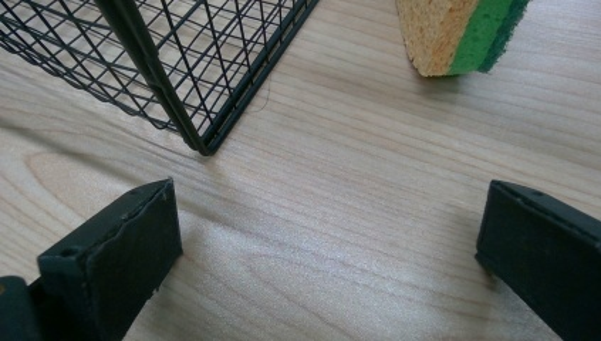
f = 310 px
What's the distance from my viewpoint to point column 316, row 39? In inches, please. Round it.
~5 inches

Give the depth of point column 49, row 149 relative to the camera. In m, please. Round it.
~0.11 metres

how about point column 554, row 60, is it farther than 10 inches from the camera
No

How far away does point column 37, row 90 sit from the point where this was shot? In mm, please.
~125 millimetres

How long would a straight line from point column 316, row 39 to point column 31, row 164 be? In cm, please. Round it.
~12 centimetres

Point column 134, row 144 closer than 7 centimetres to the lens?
No

